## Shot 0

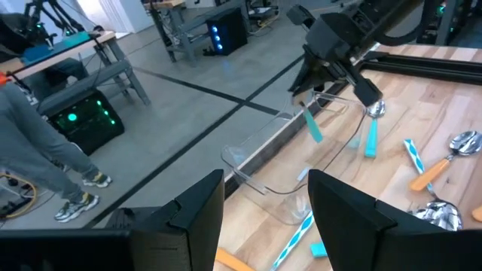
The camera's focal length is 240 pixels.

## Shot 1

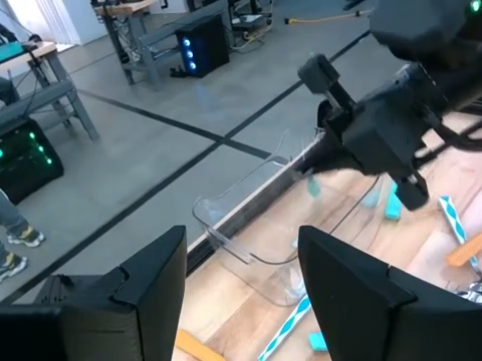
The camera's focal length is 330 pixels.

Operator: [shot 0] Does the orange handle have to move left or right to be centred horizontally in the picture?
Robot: Left
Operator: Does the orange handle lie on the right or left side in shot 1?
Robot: Right
